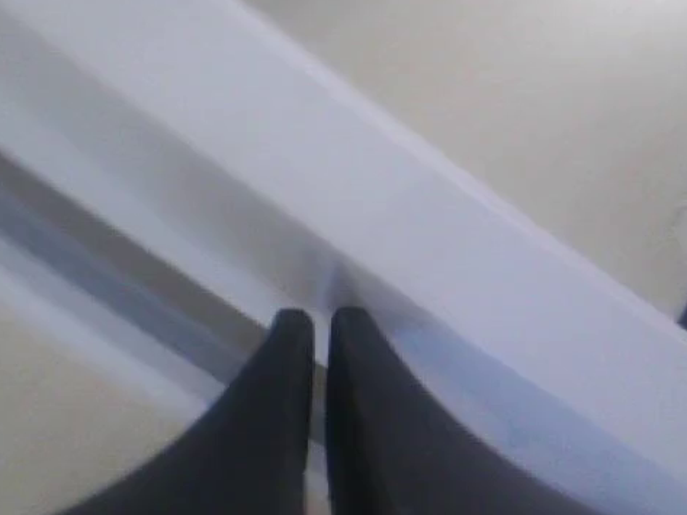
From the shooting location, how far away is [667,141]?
516mm

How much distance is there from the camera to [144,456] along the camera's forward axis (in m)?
0.342

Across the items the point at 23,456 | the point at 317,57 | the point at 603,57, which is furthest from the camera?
the point at 603,57

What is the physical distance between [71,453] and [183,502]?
299 millimetres

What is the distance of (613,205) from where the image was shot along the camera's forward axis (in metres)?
0.483

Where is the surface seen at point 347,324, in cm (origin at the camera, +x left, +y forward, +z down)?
(-0.1, 11.3, 1.0)

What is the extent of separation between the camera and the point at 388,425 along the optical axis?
0.082m

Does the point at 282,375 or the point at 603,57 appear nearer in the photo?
the point at 282,375

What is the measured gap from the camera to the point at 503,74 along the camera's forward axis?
485mm

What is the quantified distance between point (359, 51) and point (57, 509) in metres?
0.306

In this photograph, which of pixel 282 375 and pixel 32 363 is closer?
pixel 282 375

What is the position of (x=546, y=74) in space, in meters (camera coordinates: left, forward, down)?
(-0.143, 0.498, -0.129)

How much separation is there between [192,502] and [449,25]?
0.465 meters

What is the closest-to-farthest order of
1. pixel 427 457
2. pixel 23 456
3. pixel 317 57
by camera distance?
pixel 427 457 → pixel 23 456 → pixel 317 57

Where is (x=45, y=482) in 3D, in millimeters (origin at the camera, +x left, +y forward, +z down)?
(132, 327, 99)

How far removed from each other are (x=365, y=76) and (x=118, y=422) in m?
0.250

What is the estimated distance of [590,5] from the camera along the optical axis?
0.533m

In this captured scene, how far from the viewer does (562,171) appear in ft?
1.566

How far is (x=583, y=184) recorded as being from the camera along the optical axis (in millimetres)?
479

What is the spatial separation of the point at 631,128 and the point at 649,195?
51 mm

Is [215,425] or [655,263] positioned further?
[655,263]

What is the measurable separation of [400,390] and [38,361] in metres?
0.292

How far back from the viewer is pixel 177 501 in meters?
0.064
